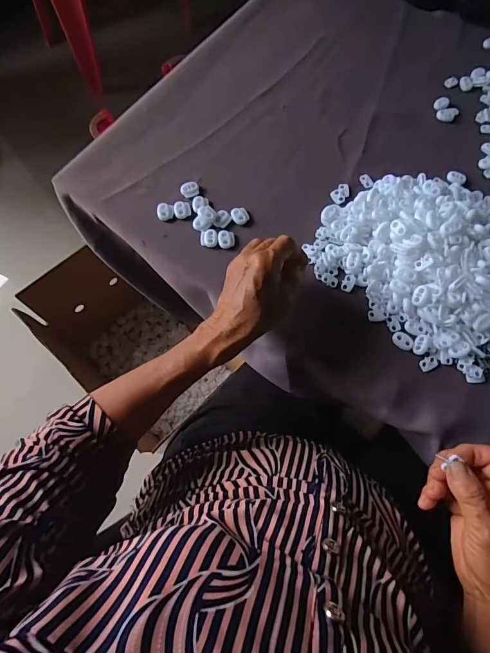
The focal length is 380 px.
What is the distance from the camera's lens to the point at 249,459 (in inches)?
14.36

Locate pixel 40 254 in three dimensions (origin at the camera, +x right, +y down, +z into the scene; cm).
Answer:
(-87.4, -30.9, 162.4)

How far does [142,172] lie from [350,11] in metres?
0.407

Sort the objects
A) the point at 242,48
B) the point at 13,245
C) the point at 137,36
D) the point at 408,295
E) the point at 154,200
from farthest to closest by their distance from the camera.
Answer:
the point at 13,245 > the point at 137,36 > the point at 242,48 > the point at 154,200 > the point at 408,295

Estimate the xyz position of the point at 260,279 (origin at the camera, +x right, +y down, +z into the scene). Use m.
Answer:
(0.013, -0.041, 0.328)

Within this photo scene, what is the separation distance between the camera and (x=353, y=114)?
502 millimetres

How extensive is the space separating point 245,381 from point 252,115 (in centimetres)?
35.1

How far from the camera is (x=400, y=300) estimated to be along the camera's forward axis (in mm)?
405

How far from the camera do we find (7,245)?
1475 mm

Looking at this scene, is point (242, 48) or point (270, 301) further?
point (242, 48)

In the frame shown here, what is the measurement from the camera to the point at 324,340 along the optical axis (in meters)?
0.400

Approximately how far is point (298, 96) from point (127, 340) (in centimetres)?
66.2

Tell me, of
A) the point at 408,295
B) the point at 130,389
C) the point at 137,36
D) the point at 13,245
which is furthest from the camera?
the point at 13,245

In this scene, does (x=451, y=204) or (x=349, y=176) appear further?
(x=349, y=176)

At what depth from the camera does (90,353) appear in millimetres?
907

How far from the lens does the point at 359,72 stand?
1.721 feet

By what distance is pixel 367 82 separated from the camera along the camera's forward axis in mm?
518

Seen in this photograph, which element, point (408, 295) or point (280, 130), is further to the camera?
point (280, 130)

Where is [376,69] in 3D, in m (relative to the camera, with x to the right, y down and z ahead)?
(0.182, -0.356, 0.527)

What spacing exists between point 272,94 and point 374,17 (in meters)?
0.222

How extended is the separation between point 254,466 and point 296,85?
488 mm

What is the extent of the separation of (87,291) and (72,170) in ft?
1.251

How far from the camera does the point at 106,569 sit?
8.26 inches
